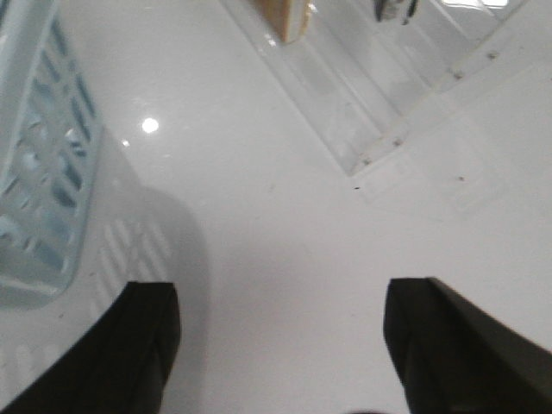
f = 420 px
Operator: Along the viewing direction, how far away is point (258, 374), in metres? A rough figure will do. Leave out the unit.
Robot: 0.30
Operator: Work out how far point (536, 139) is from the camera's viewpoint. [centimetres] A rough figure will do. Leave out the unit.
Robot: 38
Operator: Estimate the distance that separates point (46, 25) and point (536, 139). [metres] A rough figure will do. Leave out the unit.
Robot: 0.38
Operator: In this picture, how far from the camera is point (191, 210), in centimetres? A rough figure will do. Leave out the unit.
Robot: 35
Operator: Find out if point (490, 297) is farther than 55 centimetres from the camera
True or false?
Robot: false
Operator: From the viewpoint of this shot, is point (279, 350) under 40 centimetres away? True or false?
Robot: true
